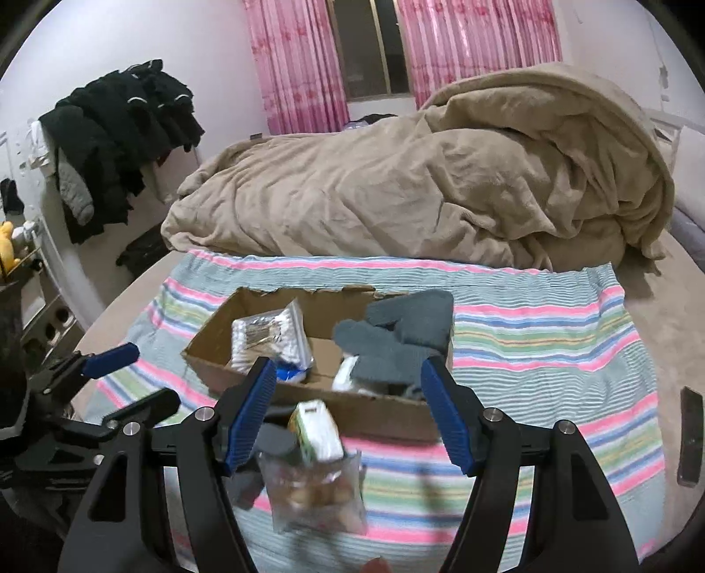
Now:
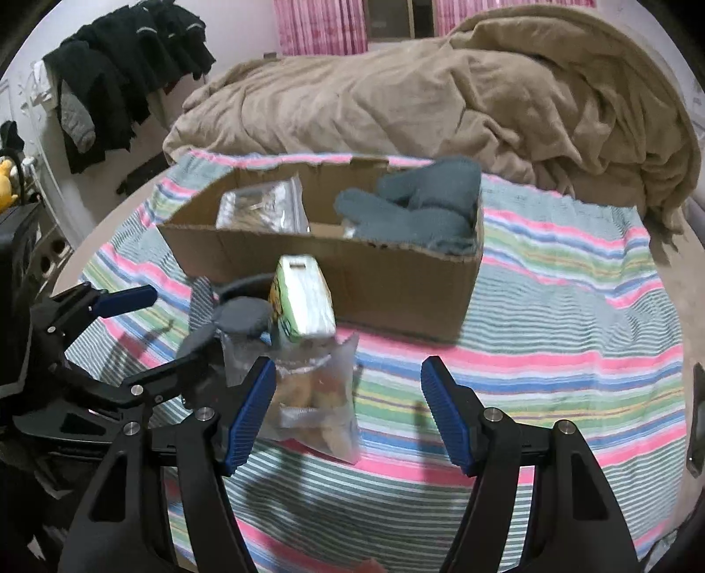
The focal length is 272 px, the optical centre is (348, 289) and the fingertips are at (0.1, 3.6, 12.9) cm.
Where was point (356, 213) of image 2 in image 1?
[350, 345]
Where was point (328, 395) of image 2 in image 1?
[342, 495]
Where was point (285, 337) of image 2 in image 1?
[307, 459]
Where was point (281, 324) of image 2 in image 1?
[303, 450]
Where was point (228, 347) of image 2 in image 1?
[263, 462]
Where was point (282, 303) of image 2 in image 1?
[302, 437]
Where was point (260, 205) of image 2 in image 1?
[269, 337]
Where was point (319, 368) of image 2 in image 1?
[334, 480]
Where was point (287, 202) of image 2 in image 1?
[291, 330]
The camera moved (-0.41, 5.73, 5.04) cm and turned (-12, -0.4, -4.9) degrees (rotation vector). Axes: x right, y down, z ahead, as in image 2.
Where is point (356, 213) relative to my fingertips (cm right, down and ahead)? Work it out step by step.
Match in image 1: (350, 345)
Lens distortion: small
Corrected for the turn = (350, 345) rotated by (12, 0.4, 4.9) degrees = (350, 287)
Disparity in y = 287 - 213 = 74 px
Pixels from centre = 287 - 289 = -2 px
Depth = (focal length * move down - pixels from centre * move ahead) / disparity = (272 * 5.73 - (-2) * 5.04) / 74 = (1558.56 - (-10.08)) / 74 = 1568.64 / 74 = 21.2 cm
Right of the camera: about 0.6 cm
Down from the camera: about -6.1 cm
From the fingertips = (right, down, depth) - fingertips = (0.6, -6.1, 21.2) - (0.1, 3.6, 12.9) = (0.5, -9.7, 8.3) cm
Between the fingers? no
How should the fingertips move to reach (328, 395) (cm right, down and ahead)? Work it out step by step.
Match in image 1: (342, 495)
Lens distortion: too large to triangulate
Estimated depth: about 13.0 cm
Right of the camera: about -1.0 cm
Down from the camera: about 5.4 cm
From the fingertips = (right, down, depth) - fingertips = (-1.0, 5.4, 13.0) - (0.1, 3.6, 12.9) = (-1.1, 1.8, 0.1) cm
Between the fingers? maybe
